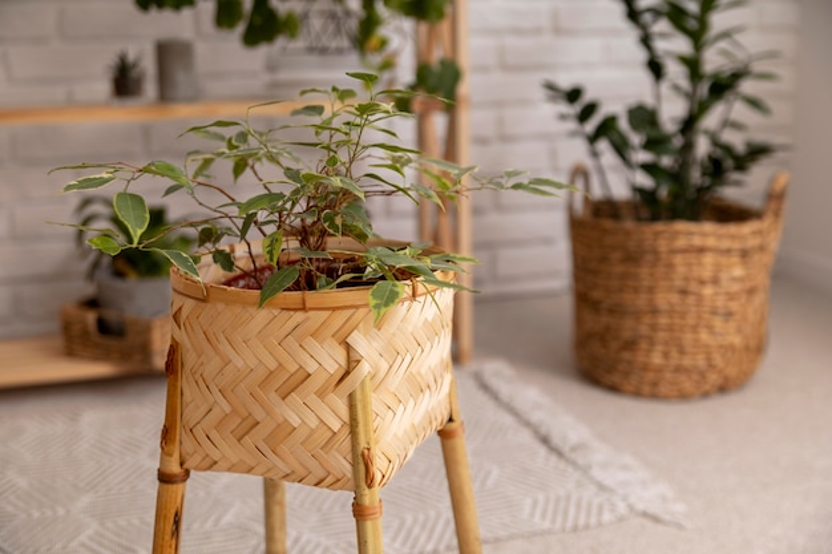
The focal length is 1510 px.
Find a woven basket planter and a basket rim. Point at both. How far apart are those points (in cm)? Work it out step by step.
Woven basket planter: pixel (307, 377), depth ≈ 140.7 cm
Basket rim: pixel (298, 298), depth ≈ 139.0 cm
Offset across the image ≈ 7.5 cm
Depth offset = 140.7 - 139.0 = 1.7 cm
Total distance = √(offset across the image² + depth offset²) = √(7.5² + 1.7²) = 7.7 cm
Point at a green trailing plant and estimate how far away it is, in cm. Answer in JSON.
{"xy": [301, 197], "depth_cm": 146.8}
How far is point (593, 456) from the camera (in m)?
2.13
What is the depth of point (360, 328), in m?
1.41
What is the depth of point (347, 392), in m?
1.41
